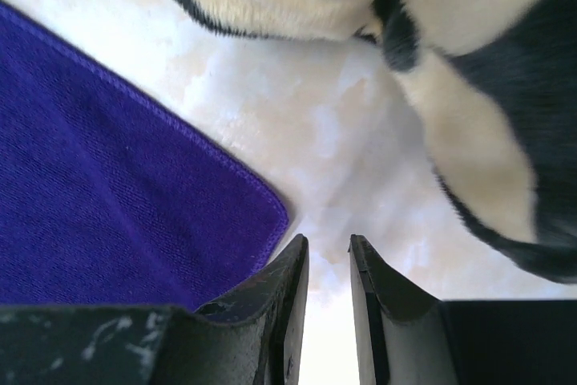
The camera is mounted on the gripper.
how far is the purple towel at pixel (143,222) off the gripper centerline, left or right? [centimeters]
9.4 to the left

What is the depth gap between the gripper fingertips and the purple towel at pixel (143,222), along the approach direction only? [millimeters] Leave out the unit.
20

